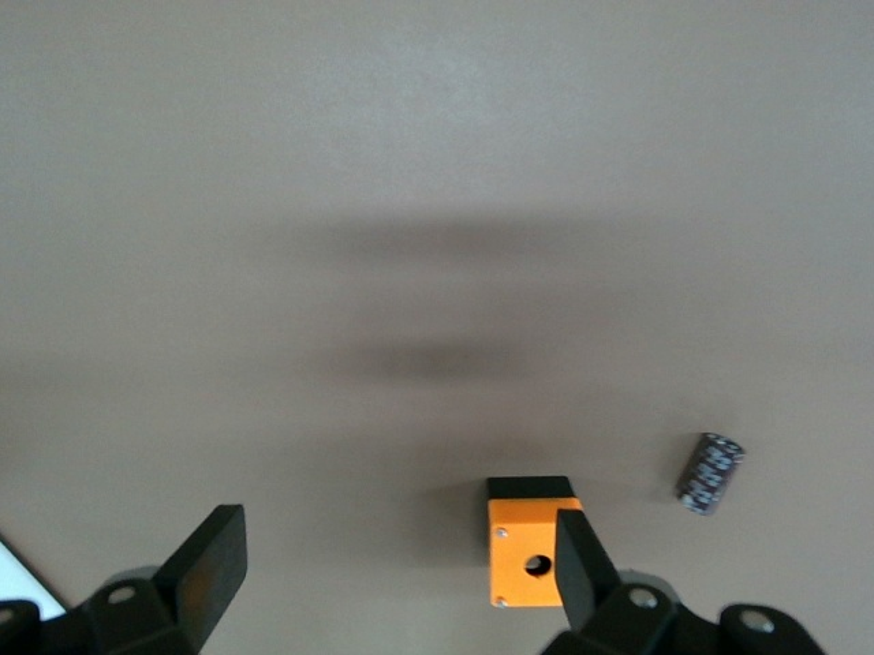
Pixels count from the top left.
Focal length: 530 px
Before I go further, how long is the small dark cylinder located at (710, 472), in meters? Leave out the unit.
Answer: 0.067
